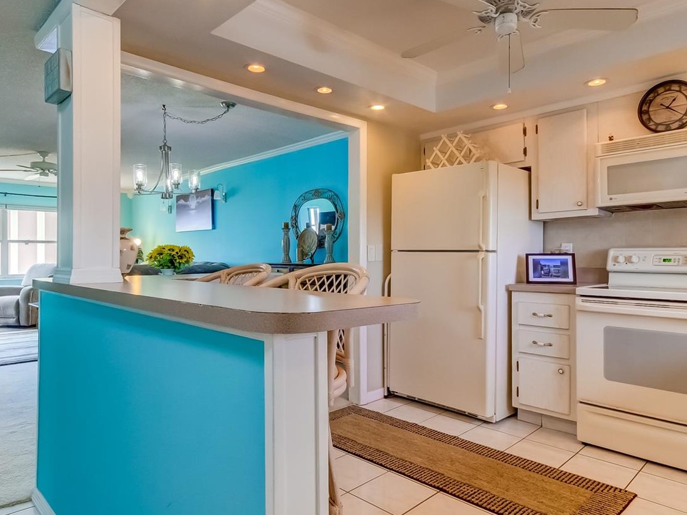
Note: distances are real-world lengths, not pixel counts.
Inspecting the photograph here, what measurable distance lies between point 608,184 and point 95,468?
295cm

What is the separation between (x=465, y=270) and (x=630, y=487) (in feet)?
4.53

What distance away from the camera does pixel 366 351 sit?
139 inches

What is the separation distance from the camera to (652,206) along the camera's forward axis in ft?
9.42

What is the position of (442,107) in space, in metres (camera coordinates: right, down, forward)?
(0.70, -1.06, 3.33)

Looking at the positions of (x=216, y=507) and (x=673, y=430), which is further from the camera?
(x=673, y=430)

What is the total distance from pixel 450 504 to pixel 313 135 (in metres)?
3.61

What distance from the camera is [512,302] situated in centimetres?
312

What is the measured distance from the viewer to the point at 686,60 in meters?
2.46

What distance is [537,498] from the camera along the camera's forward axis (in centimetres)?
216

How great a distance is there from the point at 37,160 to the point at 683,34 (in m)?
6.56

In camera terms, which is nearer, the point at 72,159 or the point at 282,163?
the point at 72,159

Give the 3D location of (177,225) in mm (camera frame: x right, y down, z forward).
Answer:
(-2584, -513, 7400)

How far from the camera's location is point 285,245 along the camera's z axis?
515cm

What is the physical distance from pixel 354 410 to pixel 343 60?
7.47 feet

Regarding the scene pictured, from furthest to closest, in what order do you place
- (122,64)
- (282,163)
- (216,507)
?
(282,163) → (122,64) → (216,507)

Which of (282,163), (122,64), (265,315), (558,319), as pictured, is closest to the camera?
(265,315)

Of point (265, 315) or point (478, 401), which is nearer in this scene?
point (265, 315)

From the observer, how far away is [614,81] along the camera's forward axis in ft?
9.05

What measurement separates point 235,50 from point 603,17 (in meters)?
1.63

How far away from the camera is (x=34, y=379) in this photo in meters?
4.14

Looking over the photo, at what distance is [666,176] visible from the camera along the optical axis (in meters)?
2.66

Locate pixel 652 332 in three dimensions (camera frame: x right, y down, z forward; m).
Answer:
(1.56, 0.37, 2.47)
